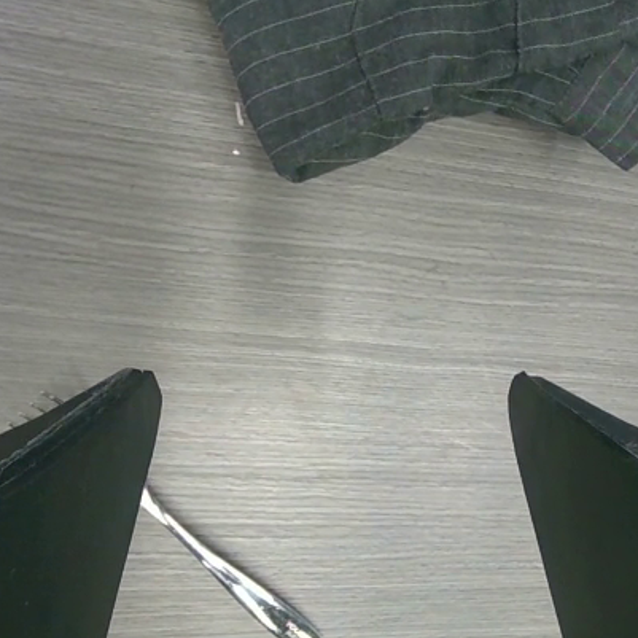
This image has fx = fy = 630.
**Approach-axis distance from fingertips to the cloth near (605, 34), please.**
approximately 6.8 inches

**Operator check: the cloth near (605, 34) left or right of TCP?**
right

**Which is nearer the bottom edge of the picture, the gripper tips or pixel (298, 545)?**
pixel (298, 545)

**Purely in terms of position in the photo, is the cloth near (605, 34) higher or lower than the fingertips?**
higher

